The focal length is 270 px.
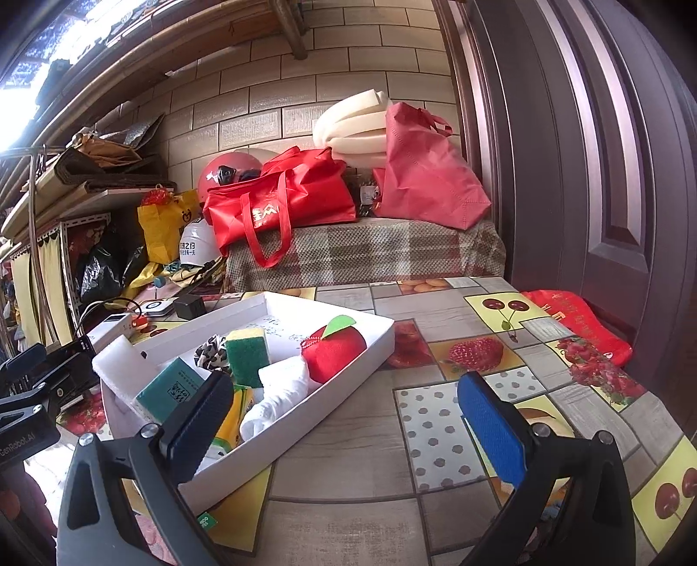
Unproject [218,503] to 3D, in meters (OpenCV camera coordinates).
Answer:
(-0.092, 0.150, 0.134)

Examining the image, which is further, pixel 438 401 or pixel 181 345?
pixel 181 345

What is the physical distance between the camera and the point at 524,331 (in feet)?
1.055

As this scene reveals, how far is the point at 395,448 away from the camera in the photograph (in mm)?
188

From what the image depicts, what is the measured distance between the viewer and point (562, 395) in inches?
7.63

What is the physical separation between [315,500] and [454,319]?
32.0cm

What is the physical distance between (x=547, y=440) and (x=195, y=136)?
129.5 cm

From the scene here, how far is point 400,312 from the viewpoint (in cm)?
42.5

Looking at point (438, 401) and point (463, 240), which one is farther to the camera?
point (463, 240)

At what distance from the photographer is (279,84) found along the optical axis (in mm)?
802

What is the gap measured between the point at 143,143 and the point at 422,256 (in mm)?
1171

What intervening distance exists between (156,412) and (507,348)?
1.272ft

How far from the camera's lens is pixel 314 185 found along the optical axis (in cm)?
61.1

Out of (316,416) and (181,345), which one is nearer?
(316,416)

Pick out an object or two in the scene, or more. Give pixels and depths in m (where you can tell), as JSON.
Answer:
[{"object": "white cloth roll", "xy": [279, 392], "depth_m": 0.207}, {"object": "door", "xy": [610, 174]}, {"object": "teal tissue pack", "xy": [172, 388], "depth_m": 0.199}, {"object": "red plush apple", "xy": [336, 348], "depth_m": 0.246}, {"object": "green-and-yellow sponge", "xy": [248, 353], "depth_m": 0.251}, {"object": "white tray", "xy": [349, 375], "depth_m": 0.239}]

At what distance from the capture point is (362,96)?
22.49 inches

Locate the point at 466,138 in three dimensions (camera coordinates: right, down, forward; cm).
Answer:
(38.7, -50.1, 68.9)

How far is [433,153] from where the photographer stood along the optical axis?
574 millimetres
